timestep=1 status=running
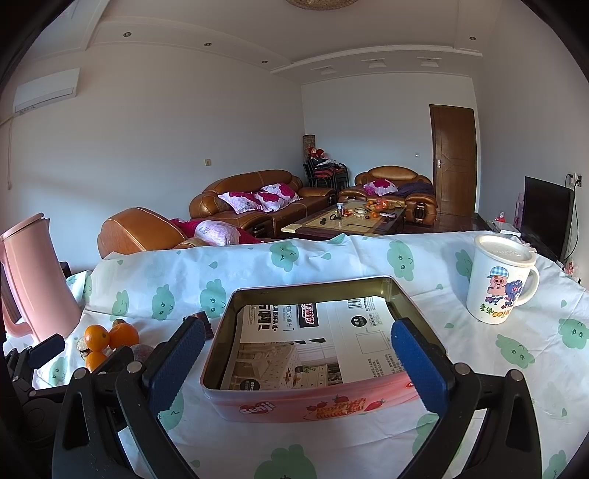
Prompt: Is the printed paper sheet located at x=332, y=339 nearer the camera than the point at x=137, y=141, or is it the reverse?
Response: printed paper sheet located at x=332, y=339

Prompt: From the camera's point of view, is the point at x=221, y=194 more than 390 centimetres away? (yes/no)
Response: no

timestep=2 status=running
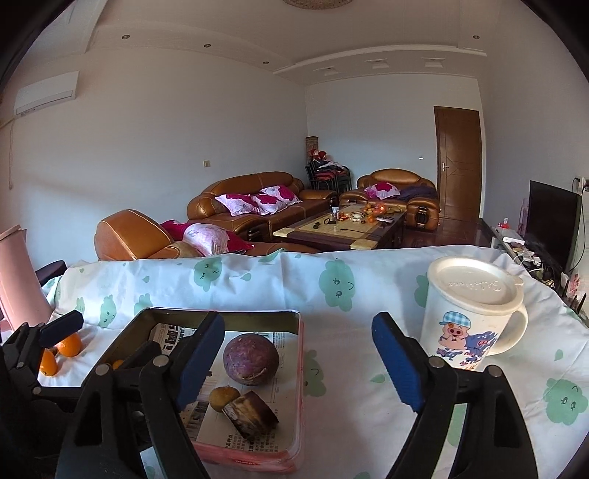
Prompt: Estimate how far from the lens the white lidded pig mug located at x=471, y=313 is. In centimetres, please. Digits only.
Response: 12

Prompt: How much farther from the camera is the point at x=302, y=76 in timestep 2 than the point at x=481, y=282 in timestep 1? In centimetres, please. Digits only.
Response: 316

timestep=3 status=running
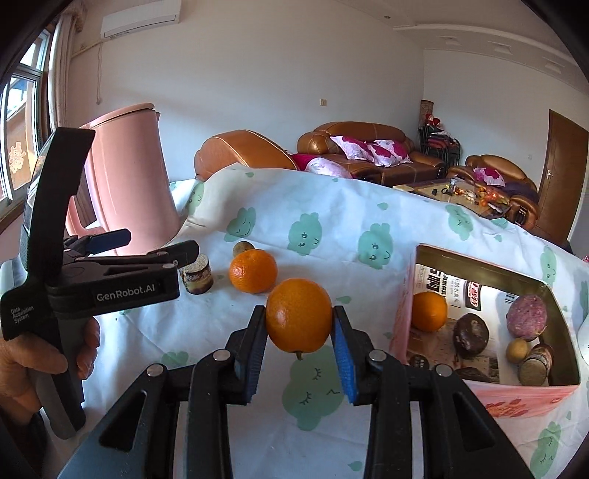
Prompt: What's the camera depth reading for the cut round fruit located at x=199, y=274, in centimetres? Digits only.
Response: 20

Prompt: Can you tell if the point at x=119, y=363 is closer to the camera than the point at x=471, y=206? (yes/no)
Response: yes

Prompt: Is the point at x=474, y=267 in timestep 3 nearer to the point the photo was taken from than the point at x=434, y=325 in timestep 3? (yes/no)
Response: no

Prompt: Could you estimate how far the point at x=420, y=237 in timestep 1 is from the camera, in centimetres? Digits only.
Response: 34

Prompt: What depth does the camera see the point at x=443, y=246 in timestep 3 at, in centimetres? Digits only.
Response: 24

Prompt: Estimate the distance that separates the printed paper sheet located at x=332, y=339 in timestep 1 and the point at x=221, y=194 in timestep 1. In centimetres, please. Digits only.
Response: 257

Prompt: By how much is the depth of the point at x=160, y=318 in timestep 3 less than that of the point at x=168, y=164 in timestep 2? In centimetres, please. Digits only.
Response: 196

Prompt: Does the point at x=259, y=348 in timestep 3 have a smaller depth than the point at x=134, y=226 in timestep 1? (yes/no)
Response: yes

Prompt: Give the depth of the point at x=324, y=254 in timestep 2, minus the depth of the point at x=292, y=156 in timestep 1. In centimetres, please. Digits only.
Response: -373

